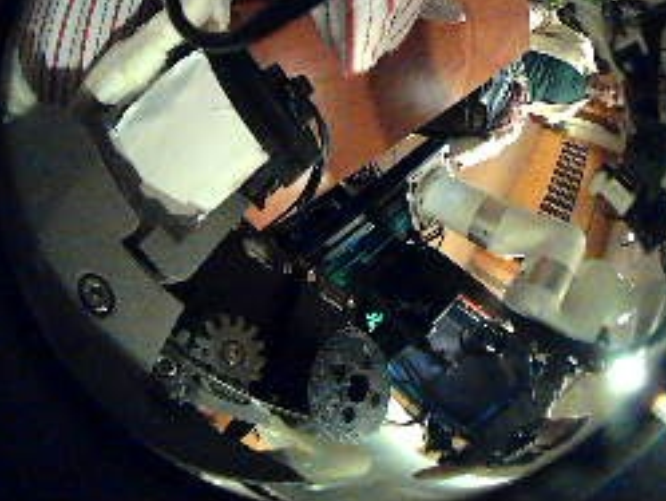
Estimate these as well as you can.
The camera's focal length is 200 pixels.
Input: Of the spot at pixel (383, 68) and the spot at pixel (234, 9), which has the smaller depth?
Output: spot at pixel (234, 9)
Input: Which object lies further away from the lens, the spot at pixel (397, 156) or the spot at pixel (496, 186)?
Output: spot at pixel (496, 186)
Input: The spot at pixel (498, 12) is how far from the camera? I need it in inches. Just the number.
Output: 3.9
